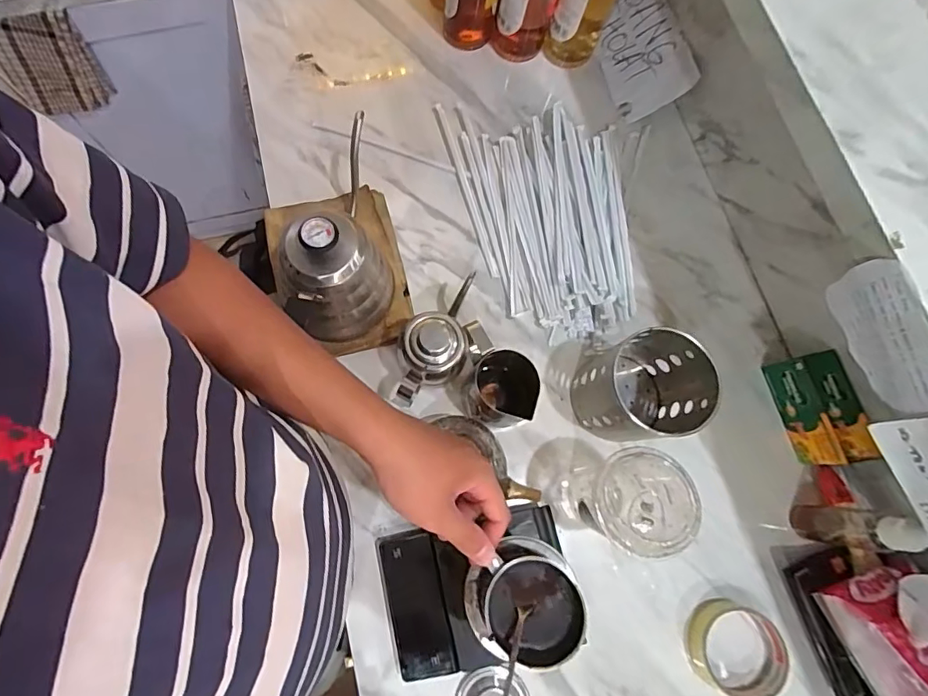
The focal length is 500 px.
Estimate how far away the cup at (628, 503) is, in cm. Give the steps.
Edge pixels: (555, 502), (701, 502)
Physical size ≈ 14.2 cm
Size in the image = 701 - 555 = 146 px
Distance = focal length × physical size / size in the image = 500 × 14.2 / 146 = 48.6 cm
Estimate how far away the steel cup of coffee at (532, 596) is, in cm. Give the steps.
Edge pixels: (525, 537), (525, 668)
Physical size ≈ 10.2 cm
Size in the image = 668 - 537 = 131 px
Distance = focal length × physical size / size in the image = 500 × 10.2 / 131 = 38.9 cm
